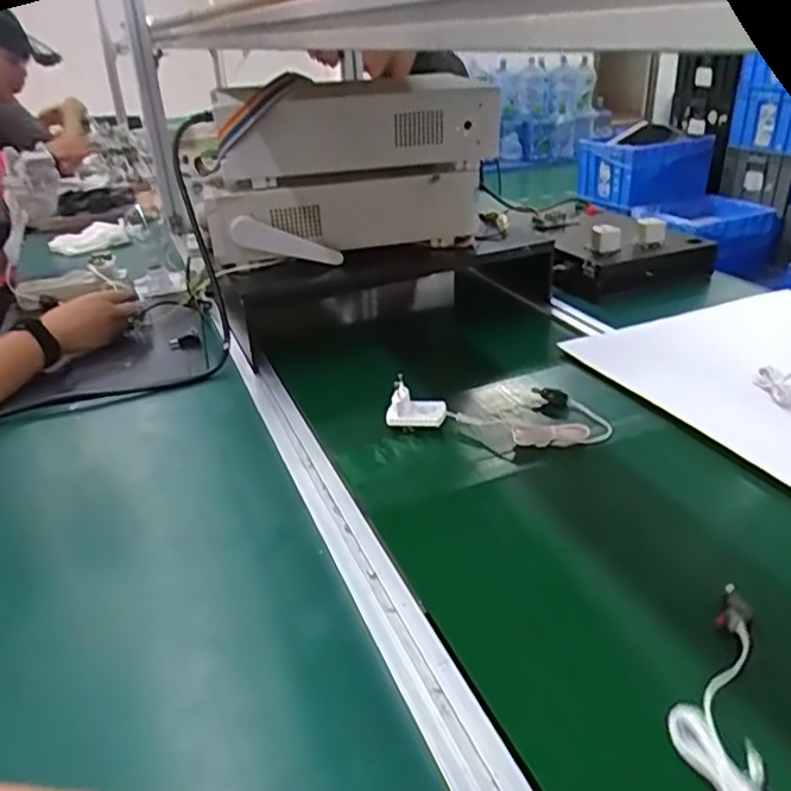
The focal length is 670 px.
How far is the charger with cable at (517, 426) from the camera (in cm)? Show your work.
Endpoints: (388, 407), (612, 428)
Real size ≈ 23.9 cm
Apparent size = sqrt((612 - 388)^2 + (428 - 407)^2) = 225 px
Distance = focal length * real size / apparent size = 670 * 23.9 / 225 = 71.2 cm
